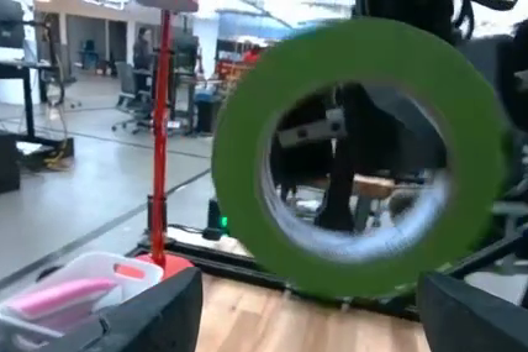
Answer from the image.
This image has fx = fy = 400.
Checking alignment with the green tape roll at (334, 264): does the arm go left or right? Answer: right
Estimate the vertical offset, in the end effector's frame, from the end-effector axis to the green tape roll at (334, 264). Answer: 0.8 inches down
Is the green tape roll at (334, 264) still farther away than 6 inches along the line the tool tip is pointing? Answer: no
